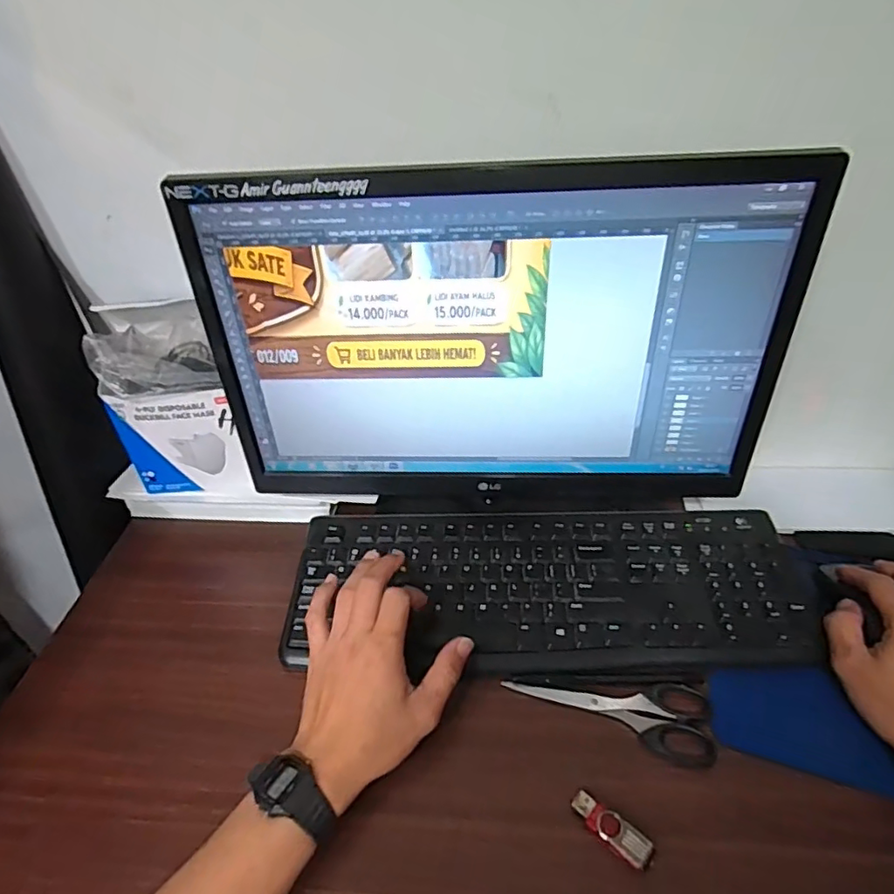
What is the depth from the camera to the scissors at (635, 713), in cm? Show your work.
Edge pixels: (515, 681), (706, 768)
Real span across the line of sight ≈ 16.1 cm
Span in the image = √((706 - 515)² + (768 - 681)²) = 210 px
Focal length ≈ 560 px
Distance from the camera = focal length · real span / span in the image = 560 · 16.1 / 210 = 42.9 cm
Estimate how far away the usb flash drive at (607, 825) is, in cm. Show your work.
Edge pixels: (572, 797), (651, 862)
Real span across the line of sight ≈ 6.5 cm
Span in the image = √((651 - 572)² + (862 - 797)²) = 102 px
Distance from the camera = focal length · real span / span in the image = 560 · 6.5 / 102 = 35.7 cm
